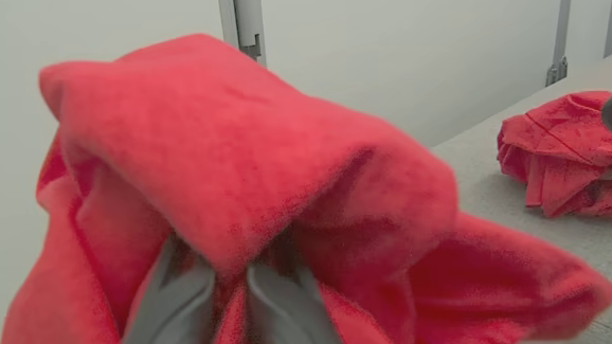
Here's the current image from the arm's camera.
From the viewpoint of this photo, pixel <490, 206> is 22.1 inches away.
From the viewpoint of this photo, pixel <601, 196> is 19.6 inches away.
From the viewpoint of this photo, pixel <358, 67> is 38.9 inches away.
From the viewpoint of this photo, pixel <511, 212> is 21.4 inches away.
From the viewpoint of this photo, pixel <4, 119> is 22.1 inches away.
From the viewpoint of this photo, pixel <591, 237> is 19.4 inches away.
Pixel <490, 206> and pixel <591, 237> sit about 3.8 inches from each other.
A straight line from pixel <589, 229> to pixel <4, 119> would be 24.3 inches long.
